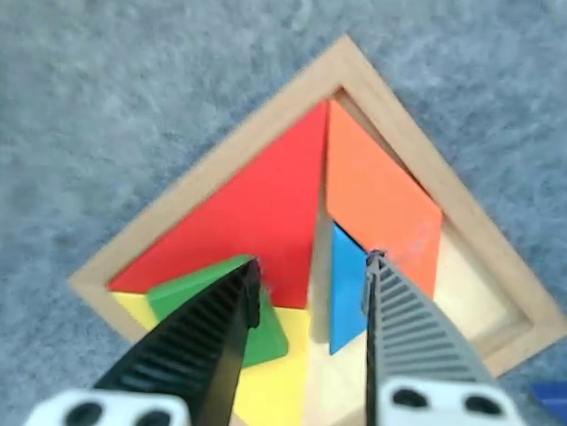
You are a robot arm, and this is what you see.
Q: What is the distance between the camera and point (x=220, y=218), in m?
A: 0.130 m.
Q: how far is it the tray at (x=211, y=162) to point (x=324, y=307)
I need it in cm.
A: 6.3 cm.
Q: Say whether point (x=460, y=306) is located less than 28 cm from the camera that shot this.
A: Yes.
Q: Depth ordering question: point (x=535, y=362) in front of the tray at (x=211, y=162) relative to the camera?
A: No.
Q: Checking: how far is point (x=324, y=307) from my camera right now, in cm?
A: 14.5 cm.
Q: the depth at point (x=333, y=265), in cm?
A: 13.2 cm.
